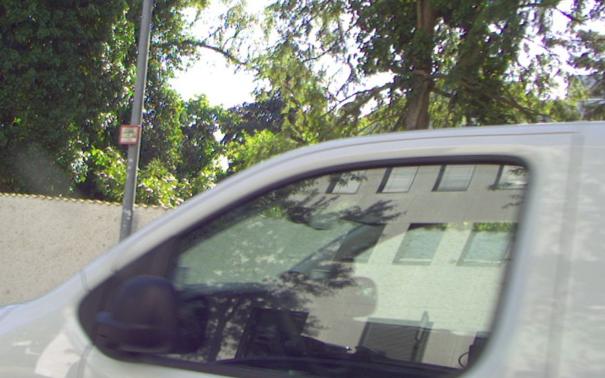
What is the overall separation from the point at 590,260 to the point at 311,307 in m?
0.66

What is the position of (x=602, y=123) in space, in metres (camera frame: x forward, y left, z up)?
(1.39, -0.56, 0.11)

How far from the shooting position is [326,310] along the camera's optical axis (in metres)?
1.63

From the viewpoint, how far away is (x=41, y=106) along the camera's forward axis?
37.1 feet

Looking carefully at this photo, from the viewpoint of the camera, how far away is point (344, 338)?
1.76 m

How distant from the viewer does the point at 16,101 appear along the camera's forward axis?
36.9 ft

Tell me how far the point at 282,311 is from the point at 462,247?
2.45 feet

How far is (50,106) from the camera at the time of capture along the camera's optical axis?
38.3 ft

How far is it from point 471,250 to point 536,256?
257mm

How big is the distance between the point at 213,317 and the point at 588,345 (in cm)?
90

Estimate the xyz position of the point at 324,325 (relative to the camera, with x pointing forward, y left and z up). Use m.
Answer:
(1.72, -0.05, -0.35)

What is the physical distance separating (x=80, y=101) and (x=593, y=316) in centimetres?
1222

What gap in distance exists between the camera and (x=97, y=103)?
1210 centimetres

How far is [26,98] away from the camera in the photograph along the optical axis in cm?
1264

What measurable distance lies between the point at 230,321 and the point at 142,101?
558 cm

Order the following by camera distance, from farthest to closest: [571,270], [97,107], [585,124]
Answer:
[97,107]
[585,124]
[571,270]

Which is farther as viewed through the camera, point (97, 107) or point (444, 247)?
point (97, 107)

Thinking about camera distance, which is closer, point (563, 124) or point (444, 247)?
point (563, 124)

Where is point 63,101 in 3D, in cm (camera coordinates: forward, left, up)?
(1148, 432, 154)

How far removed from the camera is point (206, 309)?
68.2 inches

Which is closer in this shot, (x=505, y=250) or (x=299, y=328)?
(x=505, y=250)

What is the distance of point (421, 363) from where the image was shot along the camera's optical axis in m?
3.03

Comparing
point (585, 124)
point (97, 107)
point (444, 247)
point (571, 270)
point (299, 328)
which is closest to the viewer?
point (571, 270)
